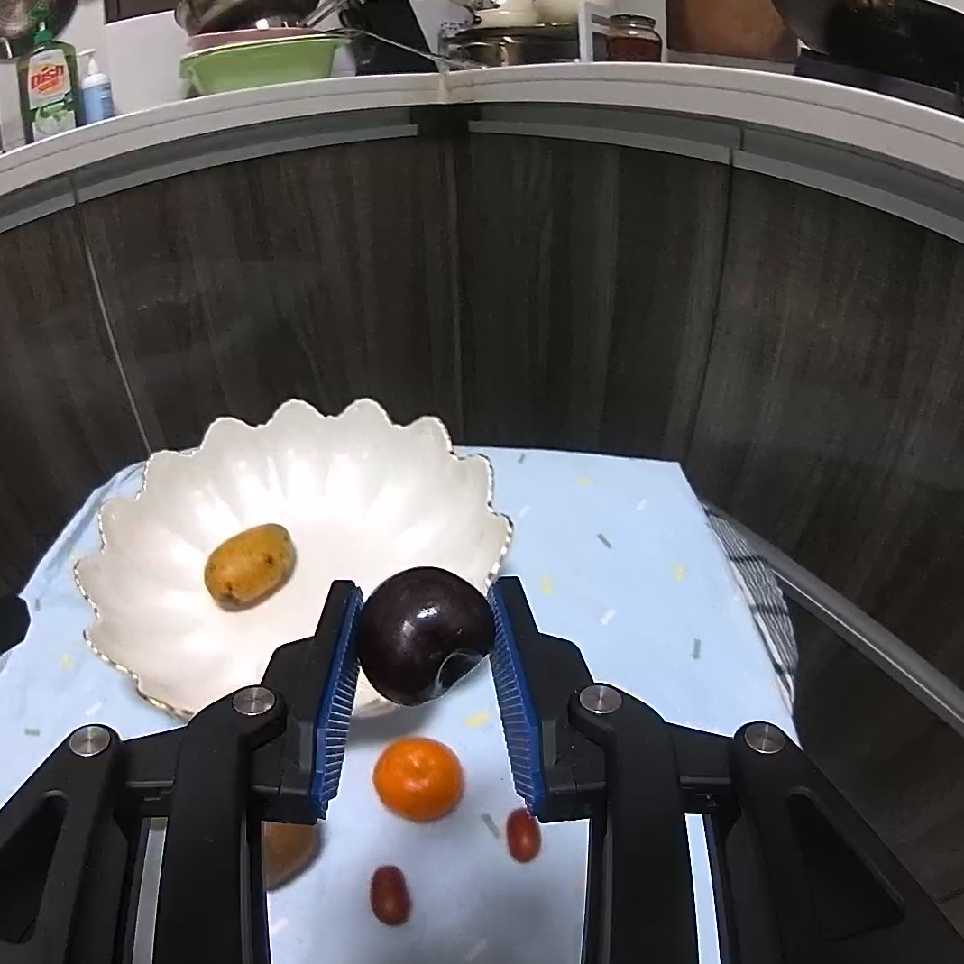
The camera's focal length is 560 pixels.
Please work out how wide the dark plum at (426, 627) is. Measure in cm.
2.8 centimetres.
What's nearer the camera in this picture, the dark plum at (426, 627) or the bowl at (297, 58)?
The dark plum.
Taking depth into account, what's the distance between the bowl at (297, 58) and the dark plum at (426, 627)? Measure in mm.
892 millimetres.
